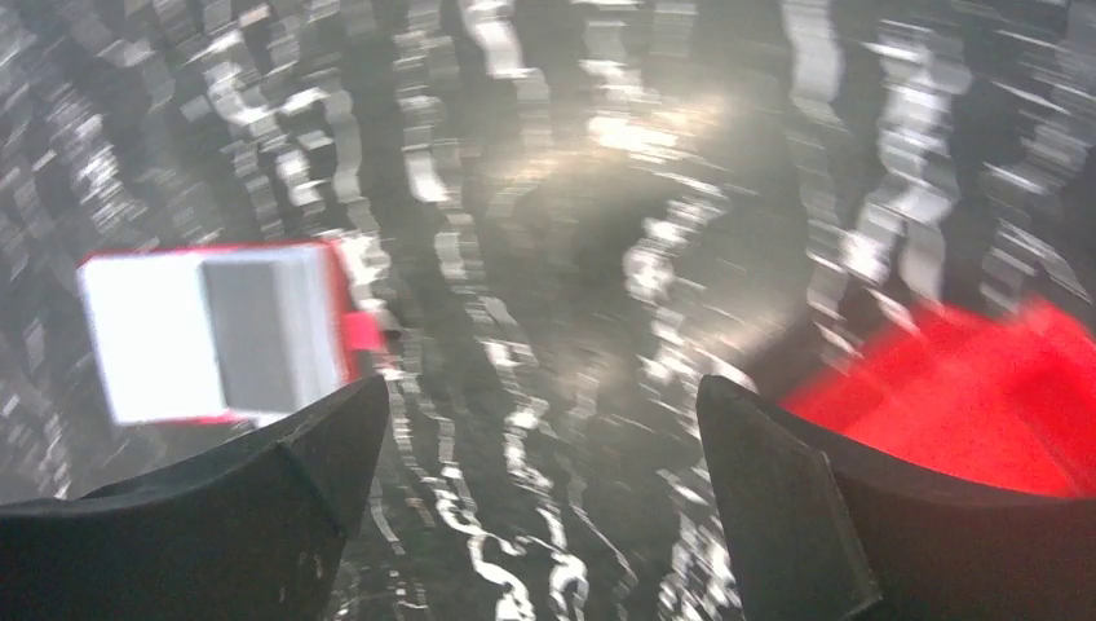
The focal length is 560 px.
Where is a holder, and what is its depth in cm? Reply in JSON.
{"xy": [339, 291], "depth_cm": 31.3}
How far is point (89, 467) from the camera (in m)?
0.358
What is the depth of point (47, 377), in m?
0.347
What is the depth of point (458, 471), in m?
0.329
